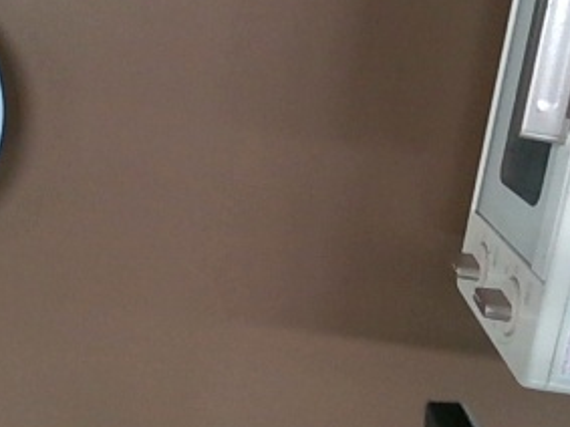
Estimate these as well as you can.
- Tell me the distance from the viewpoint to the handle at (566, 21).
- 41.8 centimetres
- What is the direct line distance between the surface at (401, 35) and the surface at (568, 85)?
- 20.5 centimetres
- Please compare the surface at (550, 67) and the surface at (29, 319) and say which is nearer to the camera.
- the surface at (550, 67)
- Judging from the image, how far is the surface at (55, 333) from the handle at (566, 21)?
- 47.2 centimetres
- How much distance separates the camera from the surface at (401, 35)?
- 60.6 centimetres
- Quick one: depth of the surface at (568, 85)?
- 42.4 centimetres
